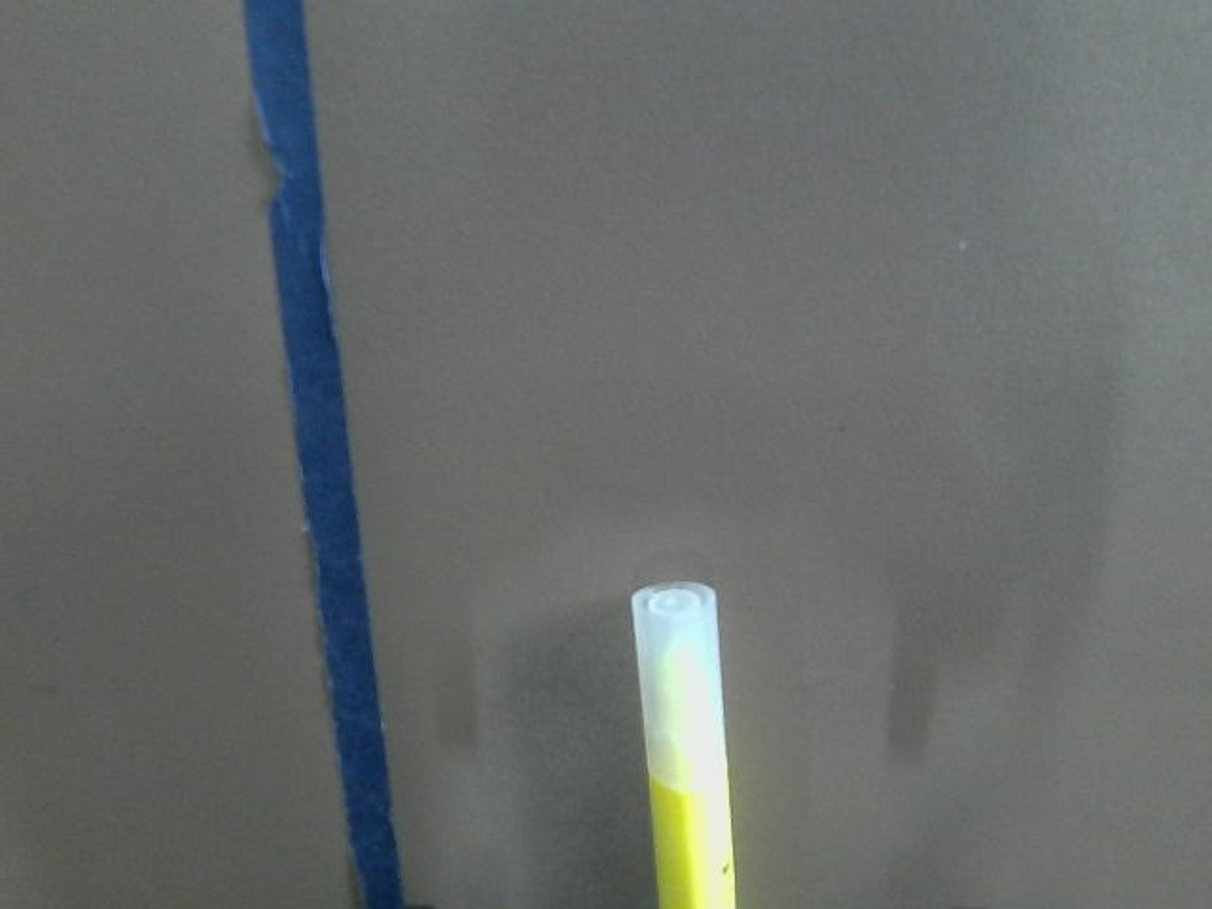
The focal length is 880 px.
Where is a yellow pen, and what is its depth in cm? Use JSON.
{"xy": [675, 614], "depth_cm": 16.5}
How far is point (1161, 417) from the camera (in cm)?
16.1
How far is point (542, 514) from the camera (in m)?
0.167
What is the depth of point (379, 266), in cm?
15.6
